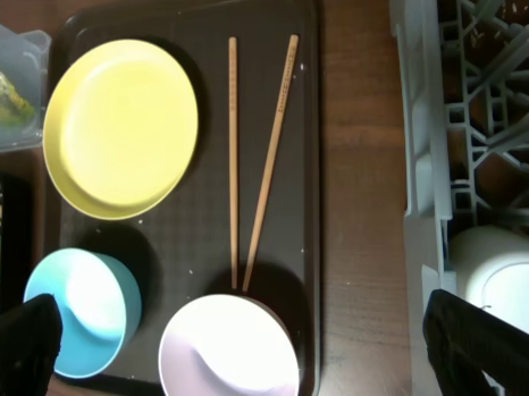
Operator: Compared with panning left, does panning the camera right carry more or less chance of the dark brown tray at (171,244) blocking the middle of the view?
A. less
B. more
Robot: A
Operator: Suppose a camera move to centre the dark brown tray at (171,244) is too large. Which side of centre will the dark brown tray at (171,244) end up on, left or right?
A. right
B. left
Robot: A
